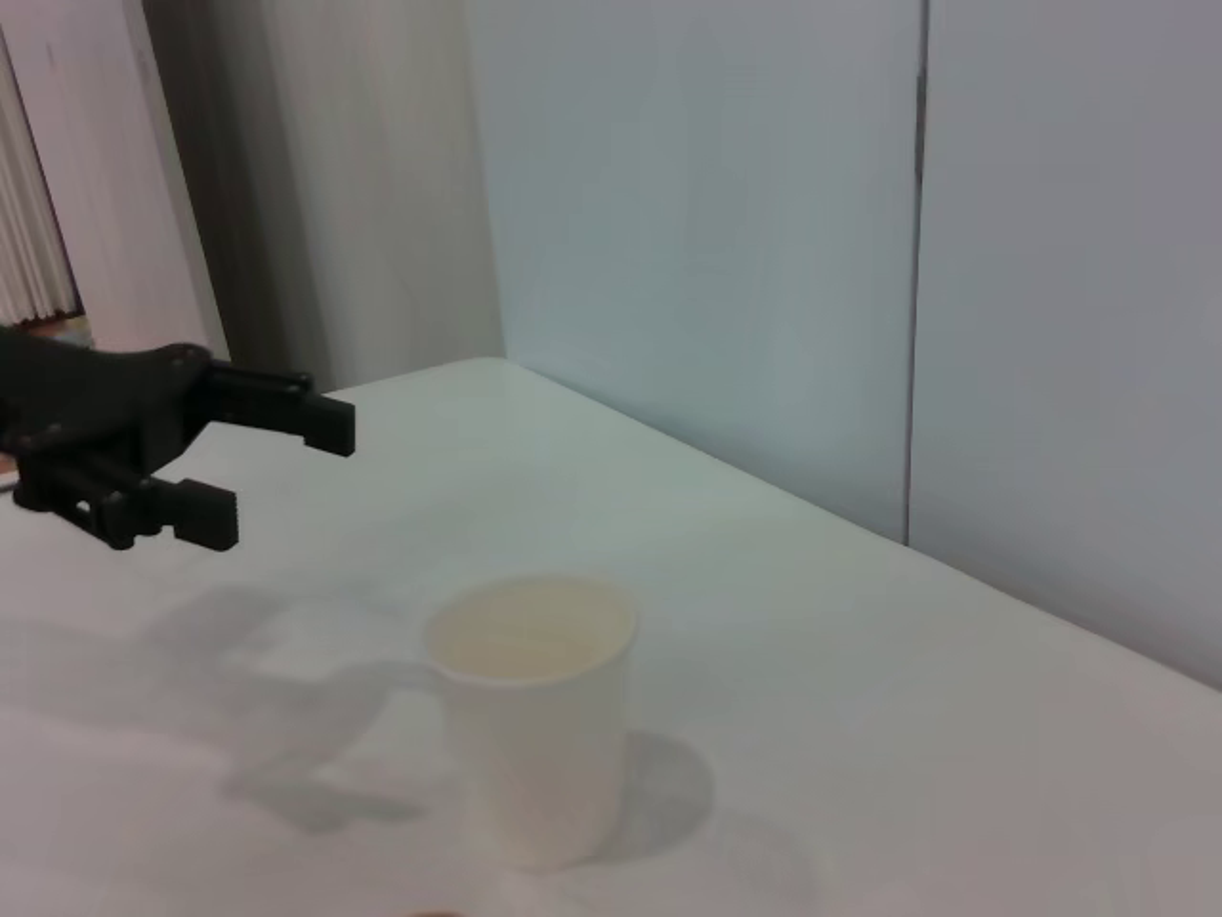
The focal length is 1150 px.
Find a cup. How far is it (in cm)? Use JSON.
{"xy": [529, 717], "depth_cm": 36.8}
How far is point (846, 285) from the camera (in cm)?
57.3
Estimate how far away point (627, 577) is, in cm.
57.8
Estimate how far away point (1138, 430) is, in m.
0.466
